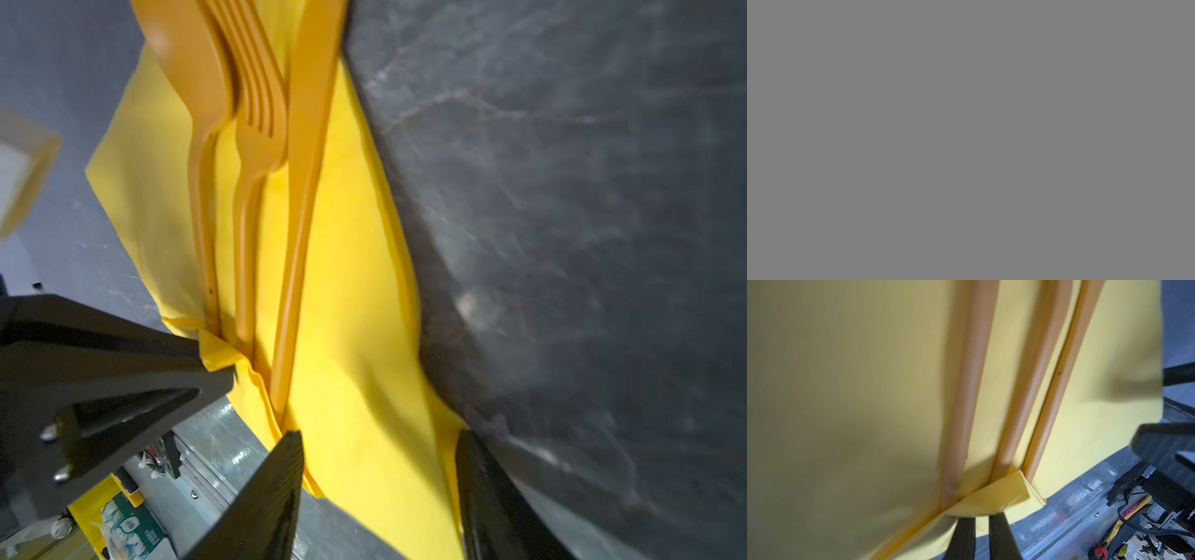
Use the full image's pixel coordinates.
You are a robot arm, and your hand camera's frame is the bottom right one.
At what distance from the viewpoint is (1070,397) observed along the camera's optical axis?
0.287 feet

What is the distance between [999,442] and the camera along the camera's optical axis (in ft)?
0.275

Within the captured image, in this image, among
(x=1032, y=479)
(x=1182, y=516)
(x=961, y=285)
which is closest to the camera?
(x=961, y=285)

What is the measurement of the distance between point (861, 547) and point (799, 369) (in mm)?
72

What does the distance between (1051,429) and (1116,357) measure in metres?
0.046

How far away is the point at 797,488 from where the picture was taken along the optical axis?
56 mm

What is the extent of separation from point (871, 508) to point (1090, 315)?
0.111 metres

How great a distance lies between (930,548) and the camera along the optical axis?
0.315 feet

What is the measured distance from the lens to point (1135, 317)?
0.074 m

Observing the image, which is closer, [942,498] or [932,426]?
[932,426]

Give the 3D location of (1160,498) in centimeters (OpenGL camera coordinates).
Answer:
(32.4, -12.6, -28.5)

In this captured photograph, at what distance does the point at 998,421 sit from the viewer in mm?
77

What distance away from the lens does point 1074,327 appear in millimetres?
66

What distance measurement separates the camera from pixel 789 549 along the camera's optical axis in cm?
6.5

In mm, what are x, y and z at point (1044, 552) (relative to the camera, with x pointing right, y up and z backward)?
(109, -183, -259)

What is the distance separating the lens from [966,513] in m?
0.081

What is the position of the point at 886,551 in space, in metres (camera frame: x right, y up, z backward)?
(-0.039, -0.057, -0.086)

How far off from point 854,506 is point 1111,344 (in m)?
0.126

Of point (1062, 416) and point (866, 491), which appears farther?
point (1062, 416)

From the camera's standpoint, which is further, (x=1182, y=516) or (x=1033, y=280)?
(x=1182, y=516)

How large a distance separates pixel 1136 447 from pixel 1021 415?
61 millimetres

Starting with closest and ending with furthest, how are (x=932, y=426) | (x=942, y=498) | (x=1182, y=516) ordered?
1. (x=932, y=426)
2. (x=942, y=498)
3. (x=1182, y=516)

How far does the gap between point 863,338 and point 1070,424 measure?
0.102 m
